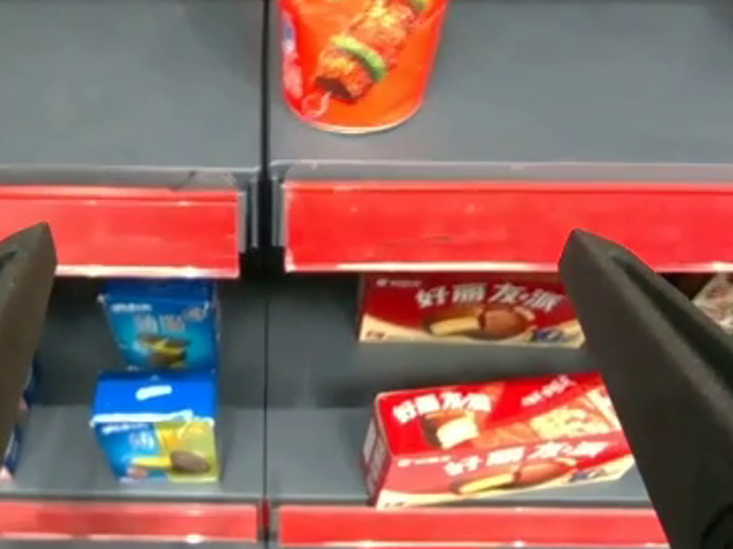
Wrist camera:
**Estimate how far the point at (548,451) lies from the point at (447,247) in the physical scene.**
about 31.4 cm

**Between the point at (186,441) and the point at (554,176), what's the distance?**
about 35.5 cm

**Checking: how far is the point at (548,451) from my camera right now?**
about 54.8 cm

